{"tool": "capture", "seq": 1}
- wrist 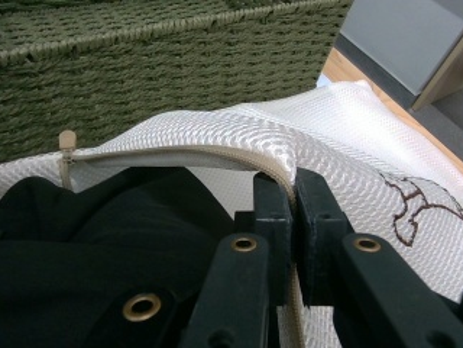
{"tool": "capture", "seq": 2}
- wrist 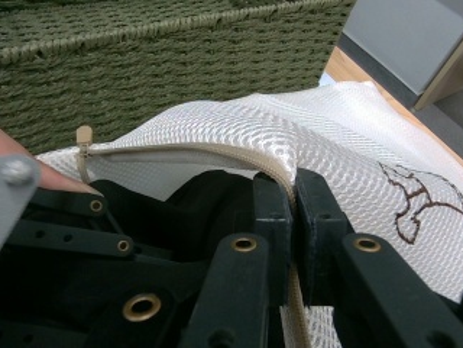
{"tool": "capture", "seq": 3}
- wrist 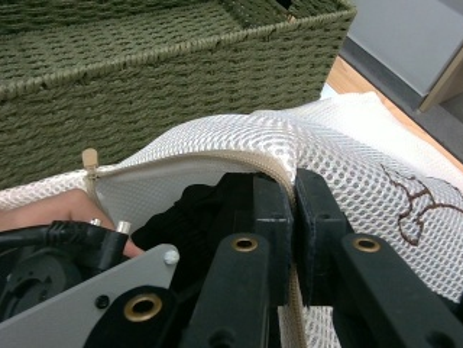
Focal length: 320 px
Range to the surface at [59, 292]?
Estimated at 5 inches.

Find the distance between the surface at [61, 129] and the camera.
10 inches from the camera.

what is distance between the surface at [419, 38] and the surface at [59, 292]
Straight line: 59 inches.

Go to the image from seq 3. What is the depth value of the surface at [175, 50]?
9 inches or so.

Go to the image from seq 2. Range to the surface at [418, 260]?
Estimated at 7 inches.

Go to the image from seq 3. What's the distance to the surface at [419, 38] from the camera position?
It's 48 inches away.

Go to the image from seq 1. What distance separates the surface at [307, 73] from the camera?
14 inches, roughly.

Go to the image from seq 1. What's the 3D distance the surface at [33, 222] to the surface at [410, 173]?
Straight line: 13 inches.

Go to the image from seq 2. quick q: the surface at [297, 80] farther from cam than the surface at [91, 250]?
Yes

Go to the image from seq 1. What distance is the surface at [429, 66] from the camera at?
48 inches from the camera.

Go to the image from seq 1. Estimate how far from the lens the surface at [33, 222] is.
Its depth is about 7 inches.

